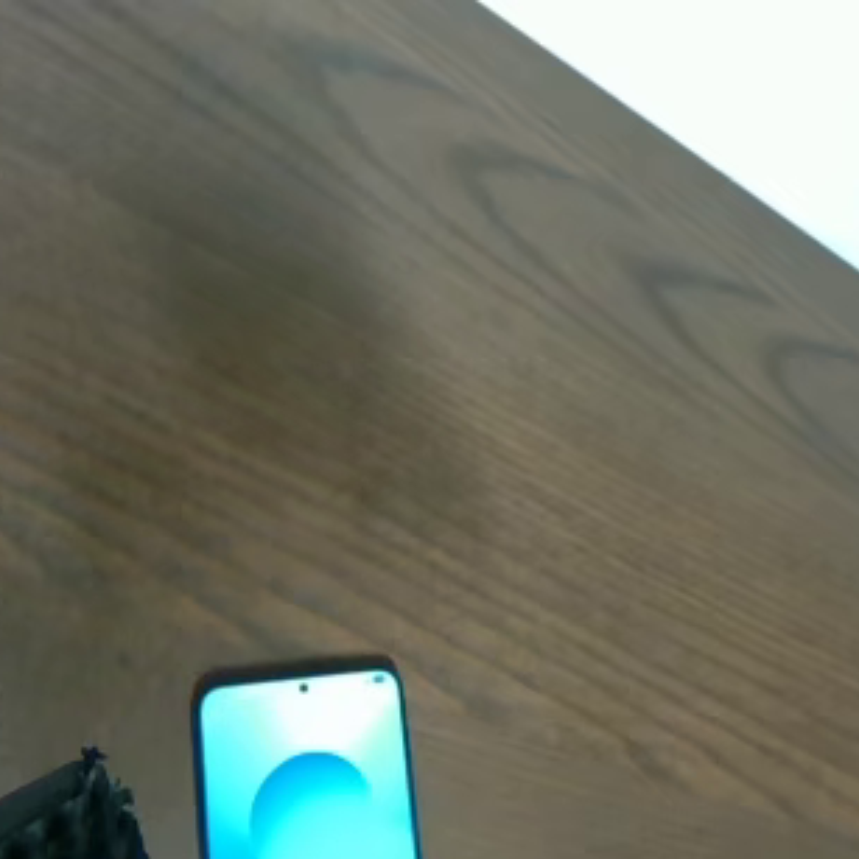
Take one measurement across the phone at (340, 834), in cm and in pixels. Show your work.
Actual size ≈ 7.4 cm
Edges: (201, 845), (416, 829)
Size in pixels = sqrt((416 - 201)^2 + (845 - 829)^2) = 216 px
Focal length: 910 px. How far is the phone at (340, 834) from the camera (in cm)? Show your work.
Depth = focal length * actual size / size in pixels = 910 * 7.4 / 216 = 31.2 cm
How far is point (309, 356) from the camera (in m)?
0.367
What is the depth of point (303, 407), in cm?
36.0
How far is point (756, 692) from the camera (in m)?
0.449
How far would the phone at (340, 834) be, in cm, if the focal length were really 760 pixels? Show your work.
Depth = focal length * actual size / size in pixels = 760 * 7.4 / 216 = 26.0 cm
